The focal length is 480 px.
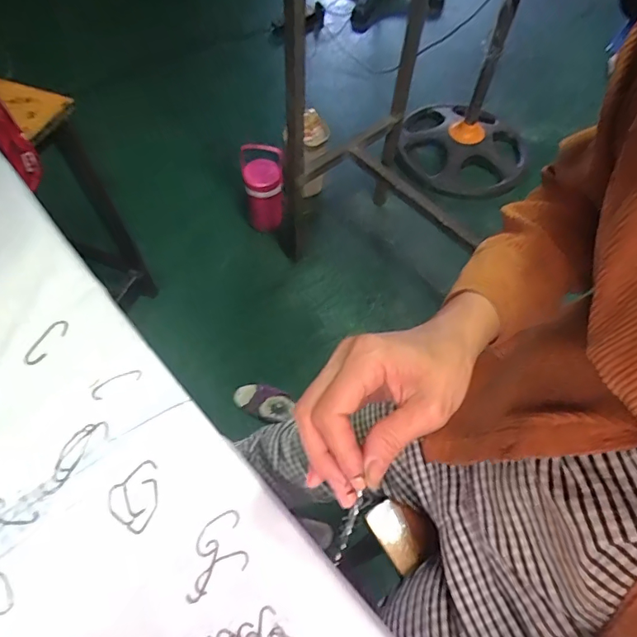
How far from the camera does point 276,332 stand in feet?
4.57

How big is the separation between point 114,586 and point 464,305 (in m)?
0.32

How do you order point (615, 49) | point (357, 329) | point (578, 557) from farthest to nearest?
point (615, 49) → point (357, 329) → point (578, 557)

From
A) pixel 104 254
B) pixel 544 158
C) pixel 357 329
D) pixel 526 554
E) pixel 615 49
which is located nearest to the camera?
pixel 526 554

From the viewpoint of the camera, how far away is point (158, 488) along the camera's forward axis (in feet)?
1.25

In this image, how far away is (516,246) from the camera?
1.145 ft

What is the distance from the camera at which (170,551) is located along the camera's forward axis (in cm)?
35.9

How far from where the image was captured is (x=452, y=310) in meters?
0.31

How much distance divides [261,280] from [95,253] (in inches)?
18.06

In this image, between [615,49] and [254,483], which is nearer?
[254,483]

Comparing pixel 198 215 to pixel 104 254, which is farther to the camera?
pixel 198 215

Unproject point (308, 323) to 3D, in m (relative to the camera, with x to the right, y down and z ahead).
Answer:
(-0.030, 0.016, 1.407)

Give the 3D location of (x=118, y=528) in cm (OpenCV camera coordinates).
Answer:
(-15.2, 16.0, 36.6)

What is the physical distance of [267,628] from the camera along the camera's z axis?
1.103 ft

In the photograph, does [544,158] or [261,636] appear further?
[544,158]

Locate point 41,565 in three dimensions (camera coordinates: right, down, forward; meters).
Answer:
(-0.203, 0.181, 0.353)

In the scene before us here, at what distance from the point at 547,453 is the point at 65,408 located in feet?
1.28

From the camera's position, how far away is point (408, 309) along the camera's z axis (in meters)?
1.46

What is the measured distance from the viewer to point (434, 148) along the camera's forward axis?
1.89 meters

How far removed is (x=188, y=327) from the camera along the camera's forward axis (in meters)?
1.37

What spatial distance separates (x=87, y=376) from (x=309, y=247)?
1.12 metres

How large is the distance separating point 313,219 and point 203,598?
1303 millimetres

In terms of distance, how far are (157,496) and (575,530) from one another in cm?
30.5
